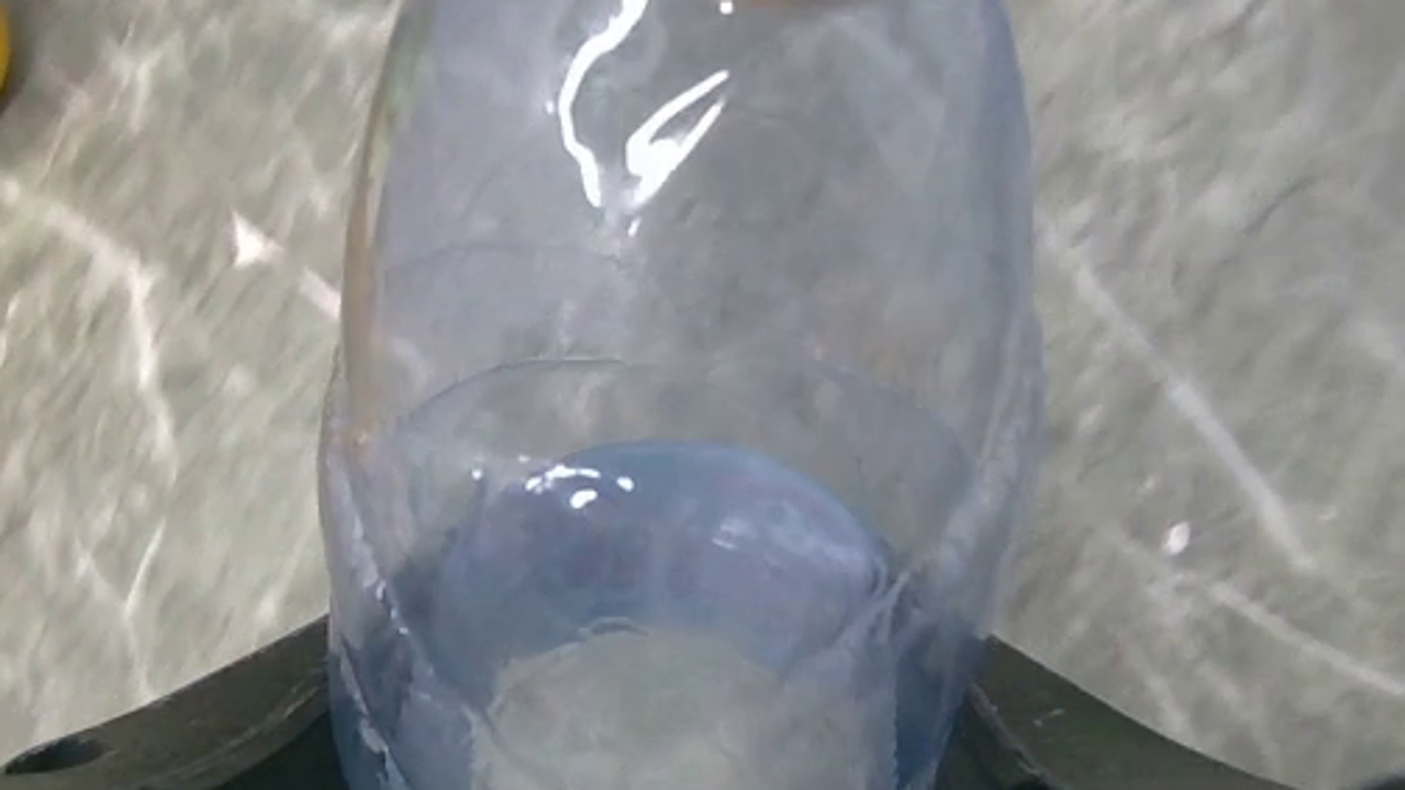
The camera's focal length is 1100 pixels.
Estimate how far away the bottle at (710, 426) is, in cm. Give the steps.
True span ≈ 21.0 cm
Endpoints: (325, 423), (1037, 430)
Span in the image = √((1037 − 325)² + (430 − 423)²) = 712 px
Distance from the camera = focal length × true span ÷ span in the image = 1100 × 21.0 ÷ 712 = 32.4 cm
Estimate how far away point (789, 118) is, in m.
0.343
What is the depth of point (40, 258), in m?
0.369
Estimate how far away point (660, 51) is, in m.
0.355
